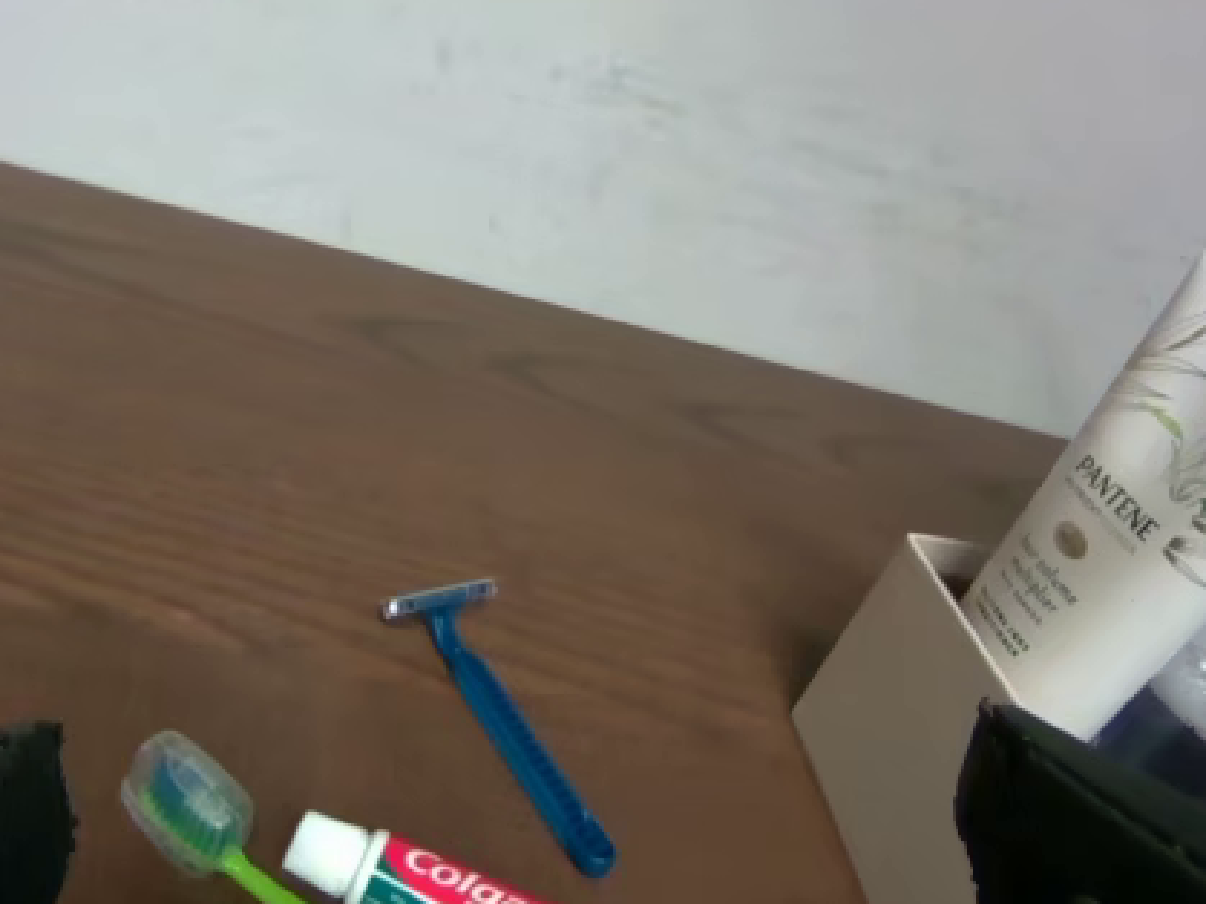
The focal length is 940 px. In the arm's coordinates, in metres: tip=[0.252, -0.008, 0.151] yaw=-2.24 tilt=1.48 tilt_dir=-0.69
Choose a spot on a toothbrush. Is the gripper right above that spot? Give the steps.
Toothbrush: at (185, 801)
Spot straight below the gripper: below the picture
Error right in the picture: about -0.040 m
Error up in the picture: about 0.094 m
Picture right, in the arm's axes = (cos(yaw), sin(yaw)) = (cos(-2.24), sin(-2.24)) = (-0.620, -0.784)
Picture up, in the arm's axes = (-sin(yaw), cos(yaw)) = (0.784, -0.620)
Move = error right * picture right + error up * picture up = -0.040 * (-0.620, -0.784) + 0.094 * (0.784, -0.620) = (0.098, -0.027) m
Target = tip + move = (0.252, -0.008) + (0.098, -0.027) = (0.350, -0.035) m
Distance to move = sqrt(0.098^2 + (-0.027)^2) = 0.102 m
Lined up (within 0.02 m)? 0.102 >= 0.02, so no
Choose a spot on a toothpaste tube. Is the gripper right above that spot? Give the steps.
Toothpaste tube: at (404, 888)
Spot straight below the gripper: below the picture
Error right in the picture: about 0.021 m
Error up in the picture: about 0.080 m
Picture right, in the arm's axes = (cos(yaw), sin(yaw)) = (cos(-2.24), sin(-2.24)) = (-0.620, -0.784)
Picture up, in the arm's axes = (-sin(yaw), cos(yaw)) = (0.784, -0.620)
Move = error right * picture right + error up * picture up = 0.021 * (-0.620, -0.784) + 0.080 * (0.784, -0.620) = (0.050, -0.066) m
Target = tip + move = (0.252, -0.008) + (0.050, -0.066) = (0.302, -0.074) m
Distance to move = sqrt(0.050^2 + (-0.066)^2) = 0.083 m
Lined up (within 0.02 m)? 0.083 >= 0.02, so no
